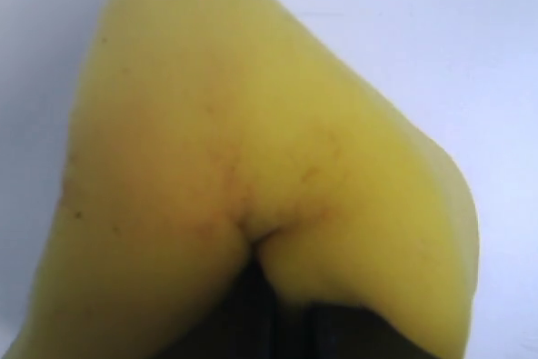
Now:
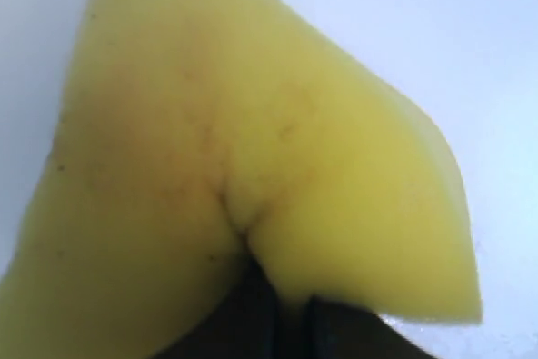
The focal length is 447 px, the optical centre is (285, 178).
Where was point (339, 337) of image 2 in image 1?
on the gripper
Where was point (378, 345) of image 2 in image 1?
on the gripper
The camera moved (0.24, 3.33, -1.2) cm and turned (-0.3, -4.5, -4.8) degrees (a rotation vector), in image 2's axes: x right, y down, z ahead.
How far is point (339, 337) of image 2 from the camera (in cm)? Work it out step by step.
Match in image 1: it moves with the camera, so can't triangulate
Depth: about 7.8 cm
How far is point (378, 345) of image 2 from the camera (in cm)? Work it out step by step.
Match in image 1: it moves with the camera, so can't triangulate
Depth: about 7.5 cm
